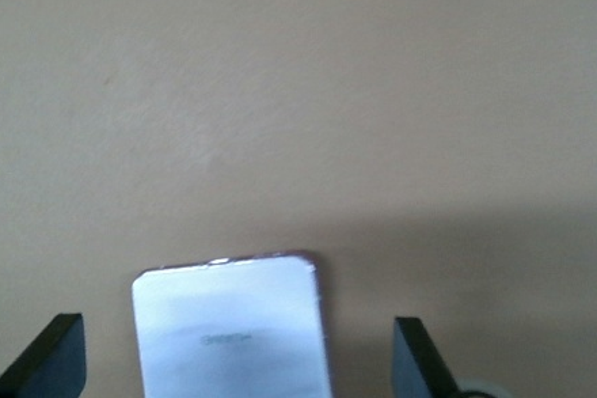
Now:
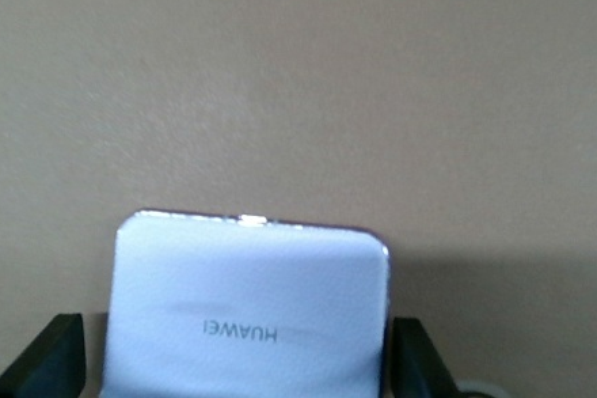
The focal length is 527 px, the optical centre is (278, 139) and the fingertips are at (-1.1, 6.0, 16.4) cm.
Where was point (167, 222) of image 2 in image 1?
[163, 276]
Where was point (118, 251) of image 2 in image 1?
[135, 303]
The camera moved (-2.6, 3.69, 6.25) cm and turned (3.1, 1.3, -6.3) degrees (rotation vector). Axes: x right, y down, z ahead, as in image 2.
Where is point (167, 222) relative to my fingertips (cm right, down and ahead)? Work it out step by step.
Match in image 1: (163, 276)
Lens distortion: small
Corrected for the turn = (163, 276) rotated by (-3.1, -1.3, 6.3) degrees = (132, 293)
Disparity in y = 293 − 222 = 71 px
Pixels from centre = 293 − 139 = 154 px
Depth = (focal length × move down − pixels from centre × move ahead) / disparity = (527 × 3.69 − 154 × 6.25) / 71 = (1944.63 − 962.5) / 71 = 982.13 / 71 = 13.8 cm
Right of the camera = (x − centre x) × depth / focal length = (167 − 278) × 13.8 / 527 = -2.9 cm
Down from the camera = (y − centre y) × depth / focal length = (222 − 139) × 13.8 / 527 = 2.2 cm
Offset = (right, down, depth) − fingertips = (-2.9, 2.2, 13.8) − (-1.1, 6.0, 16.4) = (-1.8, -3.8, -2.6) cm
Between the fingers? no
